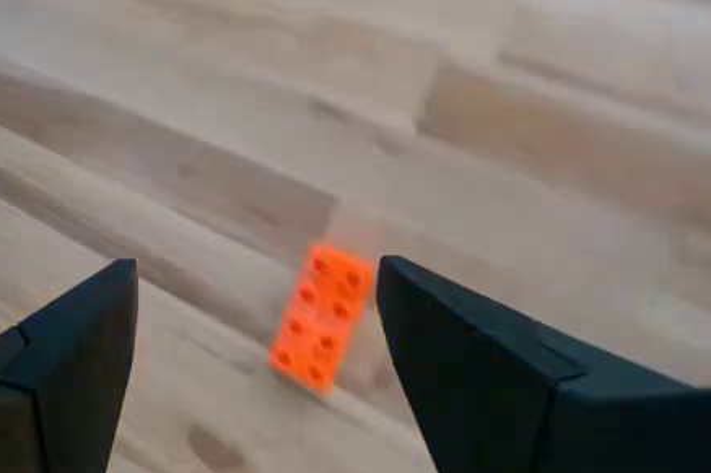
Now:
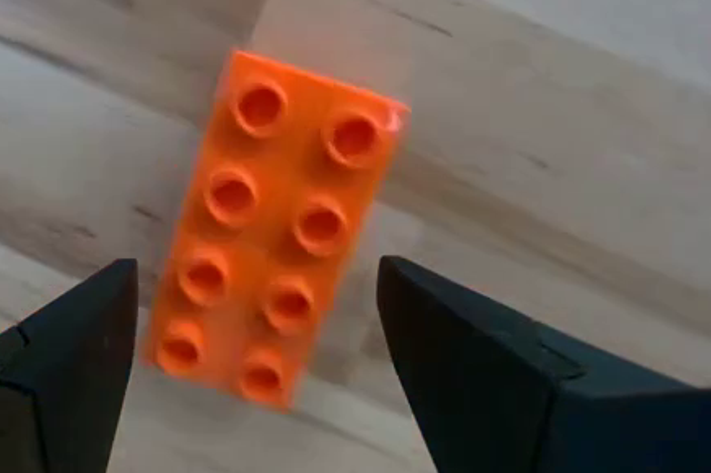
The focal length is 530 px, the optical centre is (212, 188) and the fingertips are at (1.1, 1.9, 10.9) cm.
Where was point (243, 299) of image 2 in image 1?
[309, 338]
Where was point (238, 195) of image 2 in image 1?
[310, 297]
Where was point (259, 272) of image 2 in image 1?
[316, 327]
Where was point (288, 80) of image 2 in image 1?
[330, 256]
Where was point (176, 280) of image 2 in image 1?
[284, 327]
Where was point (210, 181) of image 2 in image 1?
[299, 289]
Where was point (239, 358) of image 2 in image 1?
[307, 364]
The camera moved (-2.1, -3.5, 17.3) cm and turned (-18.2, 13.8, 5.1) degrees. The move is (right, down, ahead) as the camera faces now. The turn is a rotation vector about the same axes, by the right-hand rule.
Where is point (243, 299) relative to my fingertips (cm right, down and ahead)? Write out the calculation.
In image 1: (309, 338)
Lens distortion: small
With the camera's turn undone = (309, 338) rotated by (18.2, -13.8, -5.1) degrees = (183, 161)
Shift in y = 161 − 299 = -138 px
Pixels from centre = 161 − 188 = -27 px
Depth = (focal length × move down − pixels from centre × move ahead) / shift = (530 × (-3.5) − (-27) × 17.3) / (-138) = (-1855 − (-467.1)) / (-138) = -1387.9 / (-138) = 10.1 cm
Right of the camera = (x − centre x) × depth / focal length = (243 − 212) × 10.1 / 530 = 0.6 cm
Down from the camera = (y − centre y) × depth / focal length = (299 − 188) × 10.1 / 530 = 2.1 cm
Offset = (right, down, depth) − fingertips = (0.6, 2.1, 10.1) − (1.1, 1.9, 10.9) = (-0.5, 0.2, -0.8) cm
If I closed now, would that point be between the fingertips? yes
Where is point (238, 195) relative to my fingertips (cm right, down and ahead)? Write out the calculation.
In image 1: (310, 297)
Lens distortion: small
With the camera's turn undone = (310, 297) rotated by (18.2, -13.8, -5.1) degrees = (181, 123)
Shift in y = 123 − 195 = -72 px
Pixels from centre = 123 − 188 = -65 px
Depth = (focal length × move down − pixels from centre × move ahead) / shift = (530 × (-3.5) − (-65) × 17.3) / (-72) = (-1855 − (-1124.5)) / (-72) = -730.5 / (-72) = 10.1 cm
Right of the camera = (x − centre x) × depth / focal length = (238 − 212) × 10.1 / 530 = 0.5 cm
Down from the camera = (y − centre y) × depth / focal length = (195 − 188) × 10.1 / 530 = 0.1 cm
Offset = (right, down, depth) − fingertips = (0.5, 0.1, 10.1) − (1.1, 1.9, 10.9) = (-0.6, -1.8, -0.8) cm
If I closed now, would that point be between the fingertips? no
